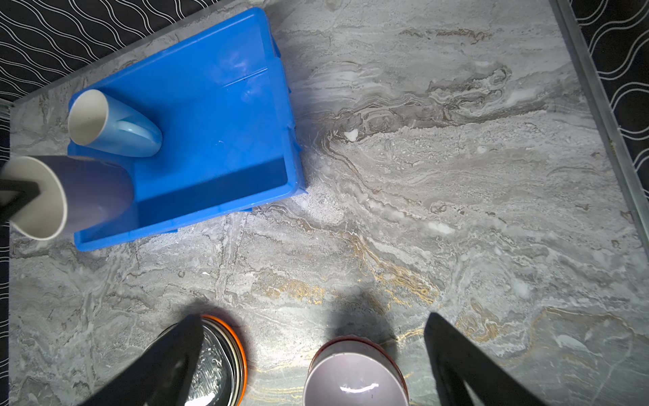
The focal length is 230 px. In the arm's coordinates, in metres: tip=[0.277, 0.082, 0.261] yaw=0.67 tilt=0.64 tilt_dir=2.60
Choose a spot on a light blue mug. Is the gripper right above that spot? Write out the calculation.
Light blue mug: at (106, 126)
Going straight down, the gripper lands at: (354, 256)
Error right in the image ≈ -0.348 m
Error up in the image ≈ 0.180 m
Image right, in the arm's axes = (cos(yaw), sin(yaw)) = (cos(0.67), sin(0.67)) = (0.784, 0.621)
Image up, in the arm's axes = (-sin(yaw), cos(yaw)) = (-0.621, 0.784)
Move = error right * image right + error up * image up = -0.348 * (0.784, 0.621) + 0.180 * (-0.621, 0.784) = (-0.385, -0.075) m
Target = tip + move = (0.277, 0.082) + (-0.385, -0.075) = (-0.108, 0.007) m
Distance to move = sqrt((-0.385)^2 + (-0.075)^2) = 0.392 m
Lined up (within 0.02 m)? 0.392 >= 0.02, so no
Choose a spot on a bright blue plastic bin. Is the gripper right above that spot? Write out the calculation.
Bright blue plastic bin: at (210, 89)
Going straight down, the gripper lands at: (354, 256)
Error right in the image ≈ -0.249 m
Error up in the image ≈ 0.274 m
Image right, in the arm's axes = (cos(yaw), sin(yaw)) = (cos(0.67), sin(0.67)) = (0.784, 0.621)
Image up, in the arm's axes = (-sin(yaw), cos(yaw)) = (-0.621, 0.784)
Move = error right * image right + error up * image up = -0.249 * (0.784, 0.621) + 0.274 * (-0.621, 0.784) = (-0.365, 0.060) m
Target = tip + move = (0.277, 0.082) + (-0.365, 0.060) = (-0.088, 0.142) m
Distance to move = sqrt((-0.365)^2 + 0.060^2) = 0.370 m
Lined up (within 0.02 m)? 0.370 >= 0.02, so no
